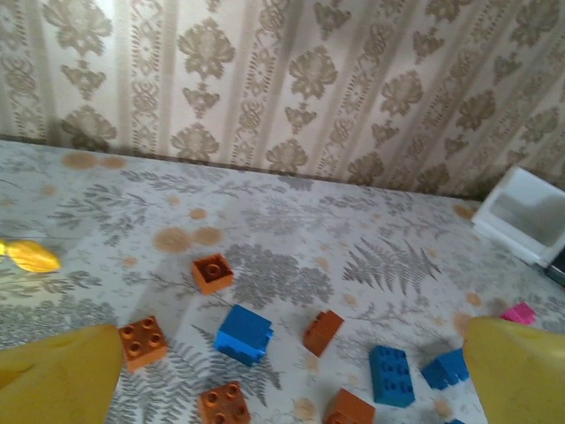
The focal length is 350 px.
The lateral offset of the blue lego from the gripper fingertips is 3.9 cm to the left.
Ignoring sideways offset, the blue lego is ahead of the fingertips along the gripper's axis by 15.0 cm.
